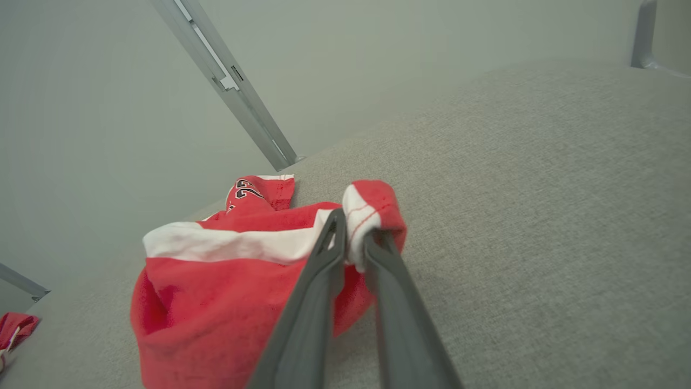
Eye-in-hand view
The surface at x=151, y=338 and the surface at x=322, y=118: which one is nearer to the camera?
surface at x=151, y=338
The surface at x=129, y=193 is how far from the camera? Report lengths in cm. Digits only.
71.7
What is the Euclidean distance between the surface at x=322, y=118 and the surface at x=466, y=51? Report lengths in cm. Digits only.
37.9
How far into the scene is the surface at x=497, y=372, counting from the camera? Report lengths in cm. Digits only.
12.3
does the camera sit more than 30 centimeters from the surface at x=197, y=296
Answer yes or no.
No
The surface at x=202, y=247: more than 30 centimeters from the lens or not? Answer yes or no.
No
